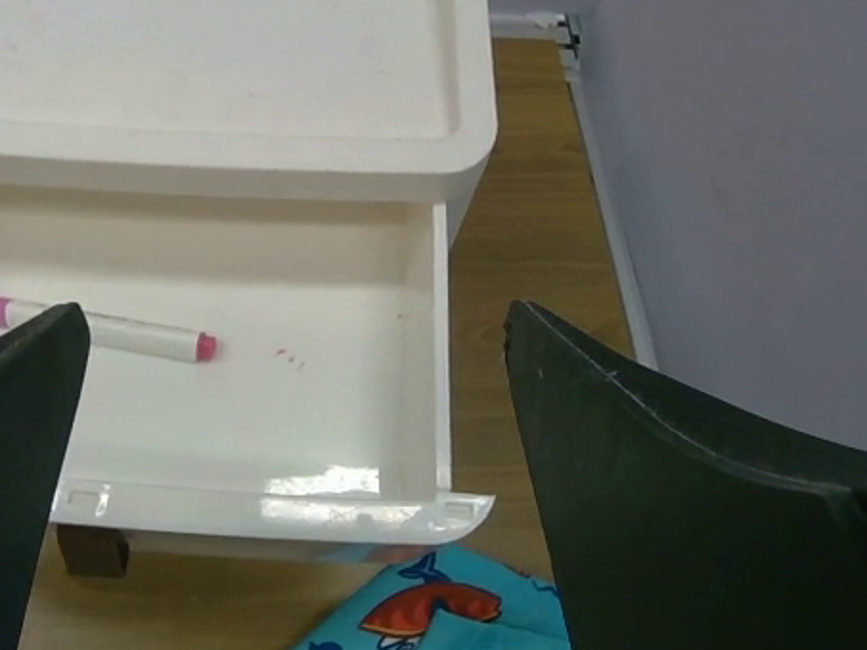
The fingertips lie closer to one of the pink marker and the shark-print cloth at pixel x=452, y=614: the pink marker.
